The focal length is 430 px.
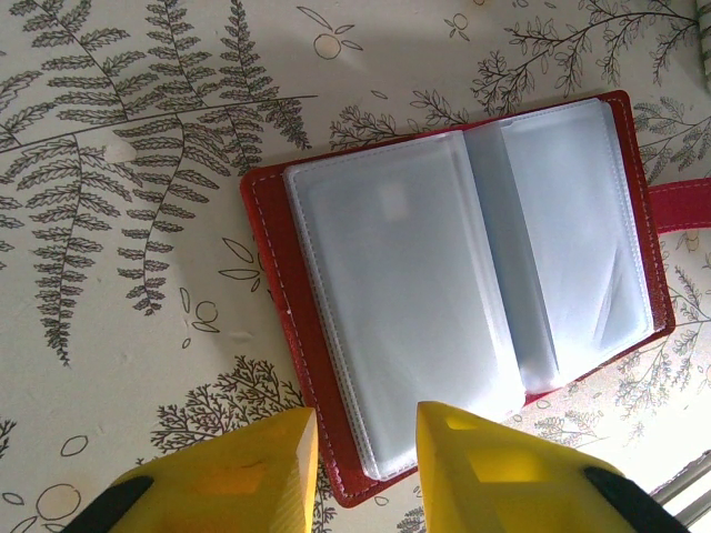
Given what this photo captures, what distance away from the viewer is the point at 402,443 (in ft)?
0.421

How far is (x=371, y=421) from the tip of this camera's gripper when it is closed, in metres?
0.033

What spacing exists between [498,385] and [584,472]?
8.2 centimetres

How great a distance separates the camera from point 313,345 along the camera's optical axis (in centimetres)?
12.2

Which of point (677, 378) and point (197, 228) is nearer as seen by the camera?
point (197, 228)

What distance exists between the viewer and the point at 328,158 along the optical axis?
0.126m

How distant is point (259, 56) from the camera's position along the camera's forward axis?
0.409ft

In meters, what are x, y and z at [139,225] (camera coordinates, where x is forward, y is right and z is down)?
(0.113, -0.058, -0.011)

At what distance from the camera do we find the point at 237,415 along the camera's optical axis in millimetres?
123

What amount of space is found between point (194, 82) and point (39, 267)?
0.203ft

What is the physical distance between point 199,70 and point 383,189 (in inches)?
2.39

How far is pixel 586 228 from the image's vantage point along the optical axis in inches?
6.26

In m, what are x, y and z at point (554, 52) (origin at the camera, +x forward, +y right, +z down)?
(0.167, 0.076, -0.084)

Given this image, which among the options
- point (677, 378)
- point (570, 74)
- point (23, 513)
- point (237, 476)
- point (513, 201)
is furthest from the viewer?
point (677, 378)

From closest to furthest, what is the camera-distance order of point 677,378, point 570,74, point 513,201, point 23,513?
point 23,513 → point 513,201 → point 570,74 → point 677,378

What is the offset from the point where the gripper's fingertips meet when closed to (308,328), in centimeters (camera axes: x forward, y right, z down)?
(2.7, -1.6, -1.7)

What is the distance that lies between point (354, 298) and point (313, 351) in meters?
0.019

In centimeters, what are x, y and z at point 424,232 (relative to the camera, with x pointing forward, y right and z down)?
(13.1, 2.0, -1.0)

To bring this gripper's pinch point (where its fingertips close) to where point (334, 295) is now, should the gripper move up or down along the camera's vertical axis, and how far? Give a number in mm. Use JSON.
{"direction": "up", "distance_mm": 26}

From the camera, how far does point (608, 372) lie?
0.179 m

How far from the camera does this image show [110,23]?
110 mm

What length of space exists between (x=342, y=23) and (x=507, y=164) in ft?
0.227

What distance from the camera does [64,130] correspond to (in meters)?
0.107

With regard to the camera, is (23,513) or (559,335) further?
(559,335)

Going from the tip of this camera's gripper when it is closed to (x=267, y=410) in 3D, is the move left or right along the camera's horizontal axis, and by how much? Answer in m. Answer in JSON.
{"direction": "left", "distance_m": 0.029}

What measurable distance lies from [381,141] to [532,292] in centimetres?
7.3
